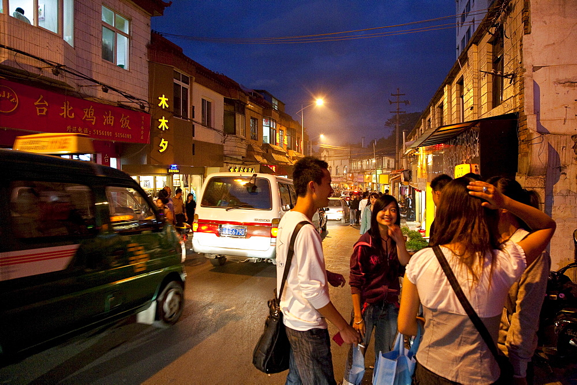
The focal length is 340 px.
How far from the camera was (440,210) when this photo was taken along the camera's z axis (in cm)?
185

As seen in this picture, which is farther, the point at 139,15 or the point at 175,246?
the point at 139,15

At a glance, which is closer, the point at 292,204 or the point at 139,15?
the point at 292,204

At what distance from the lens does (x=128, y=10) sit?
12711 millimetres

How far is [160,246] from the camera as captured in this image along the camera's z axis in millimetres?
4648

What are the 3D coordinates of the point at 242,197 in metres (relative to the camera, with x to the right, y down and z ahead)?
(-0.99, 0.10, 7.31)

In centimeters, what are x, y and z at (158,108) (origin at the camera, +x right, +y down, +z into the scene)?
(-526, -341, 1391)

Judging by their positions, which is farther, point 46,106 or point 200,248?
point 46,106

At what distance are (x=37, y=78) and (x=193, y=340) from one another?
7.98 meters

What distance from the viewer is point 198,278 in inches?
289

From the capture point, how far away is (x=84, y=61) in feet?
35.0

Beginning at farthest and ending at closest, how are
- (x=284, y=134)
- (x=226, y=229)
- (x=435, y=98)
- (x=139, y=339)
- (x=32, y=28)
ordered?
(x=284, y=134) → (x=435, y=98) → (x=32, y=28) → (x=226, y=229) → (x=139, y=339)

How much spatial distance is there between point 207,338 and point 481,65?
33.9 ft

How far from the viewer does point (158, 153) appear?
13.7 m

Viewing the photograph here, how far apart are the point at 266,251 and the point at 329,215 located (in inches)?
587

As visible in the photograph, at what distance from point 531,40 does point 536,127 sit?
1.82 metres

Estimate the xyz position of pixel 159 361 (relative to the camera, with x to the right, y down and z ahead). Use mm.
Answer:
(-1428, 1875, 3791)

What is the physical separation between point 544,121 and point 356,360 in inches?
285

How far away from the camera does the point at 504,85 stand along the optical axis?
27.4 ft

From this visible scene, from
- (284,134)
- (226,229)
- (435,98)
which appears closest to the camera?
(226,229)

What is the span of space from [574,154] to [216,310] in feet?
24.9

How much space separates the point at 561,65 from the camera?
23.2 ft

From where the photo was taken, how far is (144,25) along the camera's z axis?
13.5 metres
